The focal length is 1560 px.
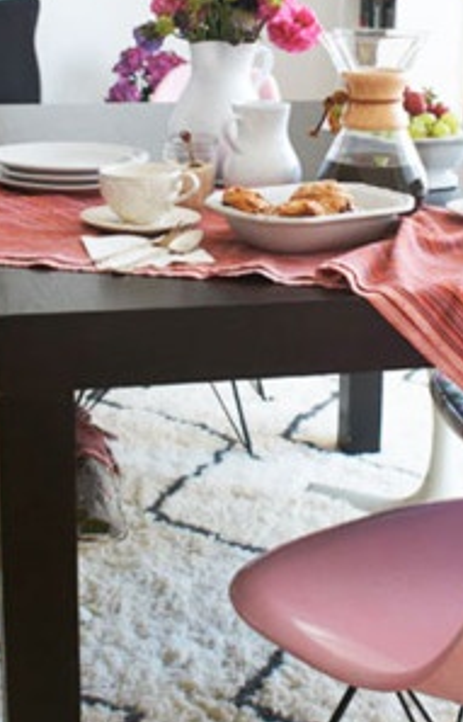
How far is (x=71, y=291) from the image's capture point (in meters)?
1.65

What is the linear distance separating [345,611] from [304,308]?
319 millimetres

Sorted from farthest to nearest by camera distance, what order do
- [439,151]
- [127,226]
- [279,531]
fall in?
[279,531]
[439,151]
[127,226]

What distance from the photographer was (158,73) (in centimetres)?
502

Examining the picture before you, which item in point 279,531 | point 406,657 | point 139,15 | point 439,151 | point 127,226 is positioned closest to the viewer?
point 406,657

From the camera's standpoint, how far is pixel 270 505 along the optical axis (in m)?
3.10

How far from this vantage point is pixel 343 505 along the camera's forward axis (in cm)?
310

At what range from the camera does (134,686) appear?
2.42 meters

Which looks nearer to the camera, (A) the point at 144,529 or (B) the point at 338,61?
(B) the point at 338,61

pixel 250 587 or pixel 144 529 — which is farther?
pixel 144 529

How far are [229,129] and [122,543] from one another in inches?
38.4

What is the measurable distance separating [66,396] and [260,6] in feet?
3.04

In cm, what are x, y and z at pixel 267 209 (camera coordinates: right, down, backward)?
(4, -18, -186)

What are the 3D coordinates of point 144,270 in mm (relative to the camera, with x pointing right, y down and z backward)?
(-97, -102, -1741)

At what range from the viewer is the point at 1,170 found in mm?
2225

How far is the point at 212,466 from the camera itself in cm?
331

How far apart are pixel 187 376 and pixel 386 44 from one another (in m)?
0.77

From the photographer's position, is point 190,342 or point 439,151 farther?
point 439,151

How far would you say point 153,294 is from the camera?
5.41ft

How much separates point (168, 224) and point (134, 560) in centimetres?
104

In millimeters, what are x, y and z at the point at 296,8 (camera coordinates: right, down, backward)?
(98, -530, -2306)

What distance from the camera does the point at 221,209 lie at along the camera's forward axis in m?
1.86

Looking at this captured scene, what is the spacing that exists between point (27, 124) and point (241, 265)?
1.29 meters
